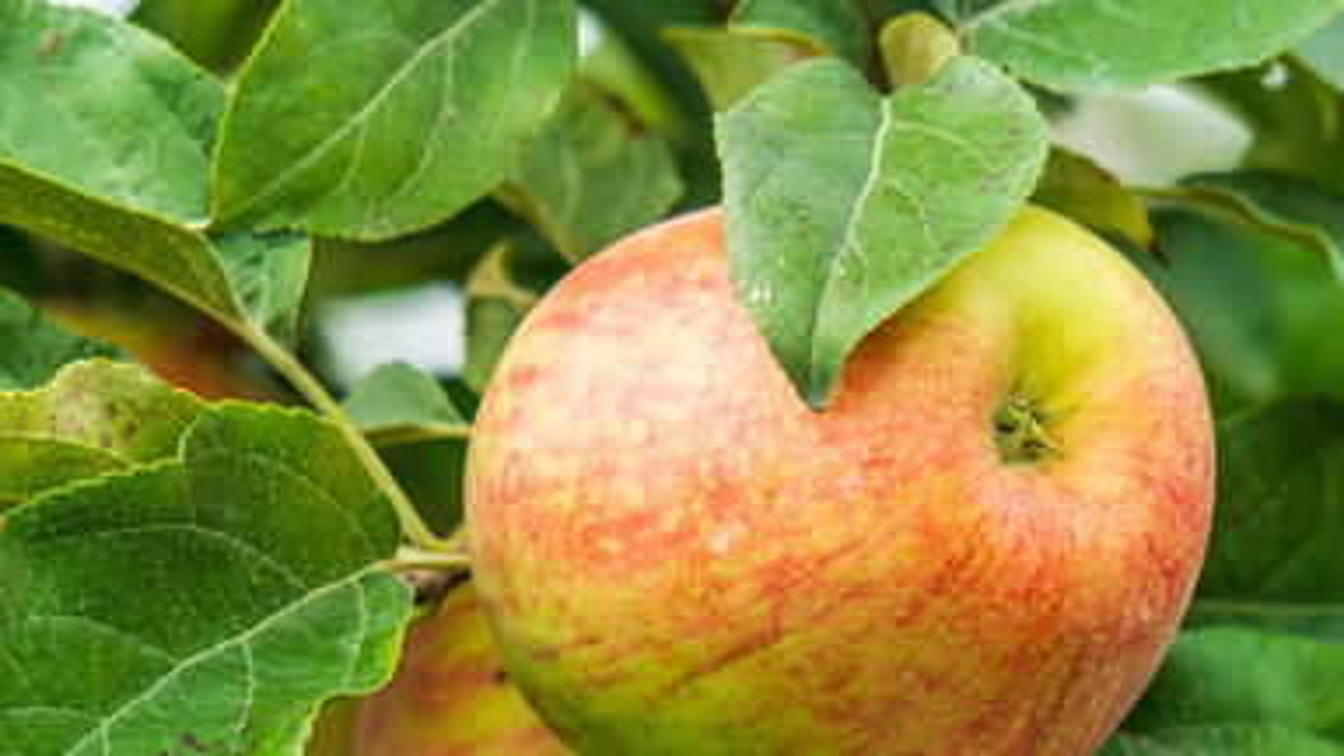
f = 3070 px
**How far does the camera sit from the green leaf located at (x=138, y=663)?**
30.9 cm

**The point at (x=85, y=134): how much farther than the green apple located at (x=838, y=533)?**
5.1 cm

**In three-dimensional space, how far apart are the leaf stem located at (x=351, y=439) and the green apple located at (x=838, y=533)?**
6.9 cm

